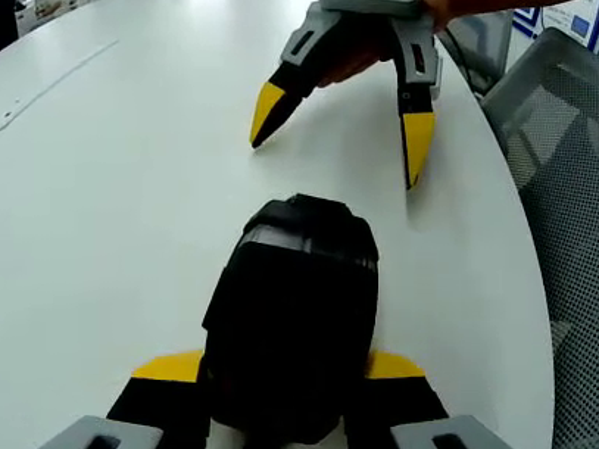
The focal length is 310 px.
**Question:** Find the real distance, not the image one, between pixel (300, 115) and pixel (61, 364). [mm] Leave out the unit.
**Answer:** 283

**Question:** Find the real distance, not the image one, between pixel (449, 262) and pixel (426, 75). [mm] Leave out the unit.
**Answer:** 133

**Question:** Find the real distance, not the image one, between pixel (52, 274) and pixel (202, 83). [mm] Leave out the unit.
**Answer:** 260

